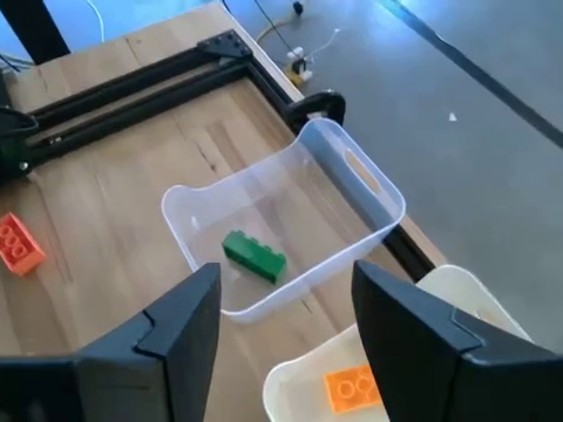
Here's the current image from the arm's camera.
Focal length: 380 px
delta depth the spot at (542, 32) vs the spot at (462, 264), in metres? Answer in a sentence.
The spot at (542, 32) is 0.573 m farther back.
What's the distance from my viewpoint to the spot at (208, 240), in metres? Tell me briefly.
Roughly 0.414 m.
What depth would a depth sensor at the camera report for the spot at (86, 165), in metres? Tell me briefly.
0.460 m from the camera.
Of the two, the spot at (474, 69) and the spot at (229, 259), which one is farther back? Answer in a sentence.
The farther one is the spot at (474, 69).
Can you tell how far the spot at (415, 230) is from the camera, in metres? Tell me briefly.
Estimated at 0.419 m.
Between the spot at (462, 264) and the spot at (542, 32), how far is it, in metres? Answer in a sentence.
That's roughly 1.339 m.
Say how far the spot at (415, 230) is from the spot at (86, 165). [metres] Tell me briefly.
0.397 m or so.
